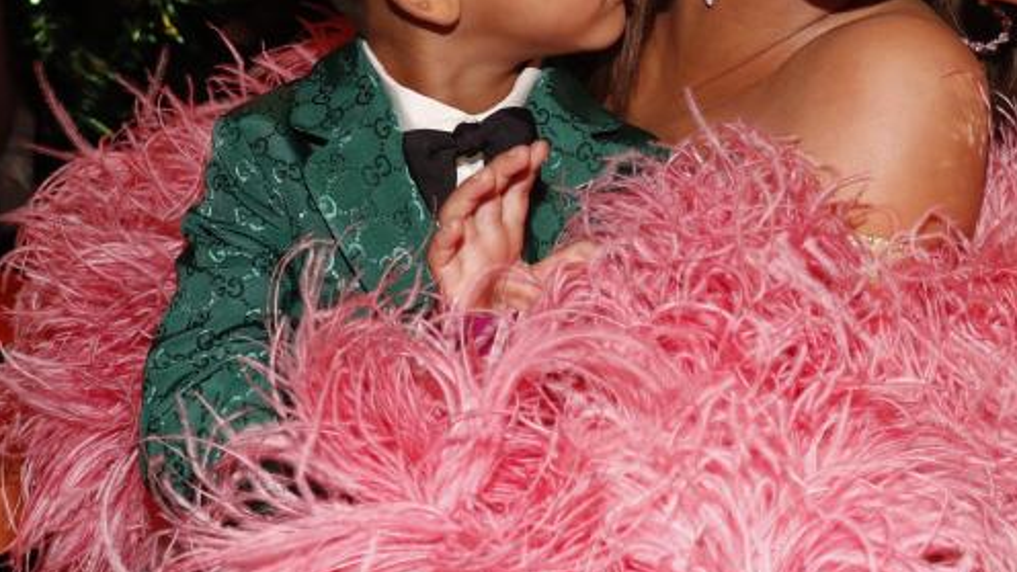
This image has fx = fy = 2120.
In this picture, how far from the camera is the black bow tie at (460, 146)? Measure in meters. 1.227
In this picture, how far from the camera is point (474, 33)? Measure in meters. 1.274
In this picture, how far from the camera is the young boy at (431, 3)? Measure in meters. 1.255
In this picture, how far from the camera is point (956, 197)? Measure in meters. 1.240
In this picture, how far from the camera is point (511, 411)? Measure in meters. 1.029
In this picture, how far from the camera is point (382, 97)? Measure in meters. 1.280
